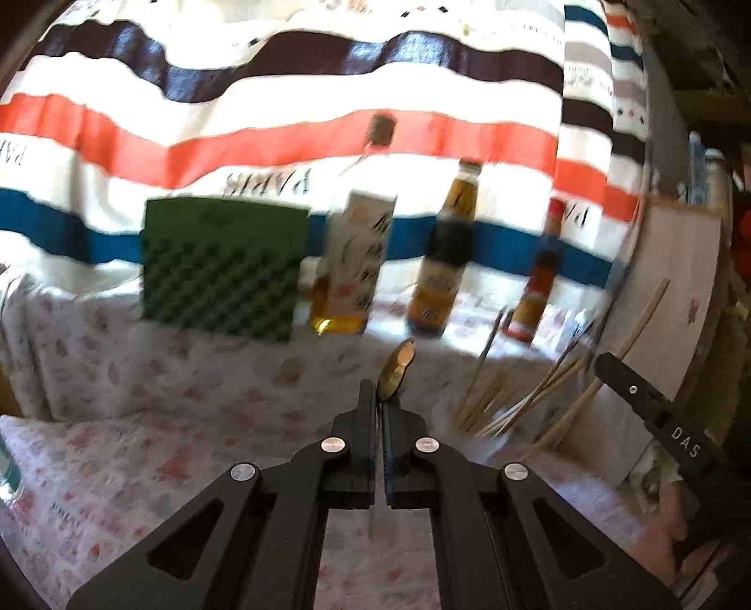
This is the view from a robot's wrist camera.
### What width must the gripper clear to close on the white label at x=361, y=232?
That'd be about 0.063 meters.

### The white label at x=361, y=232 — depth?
That's 0.294 meters.

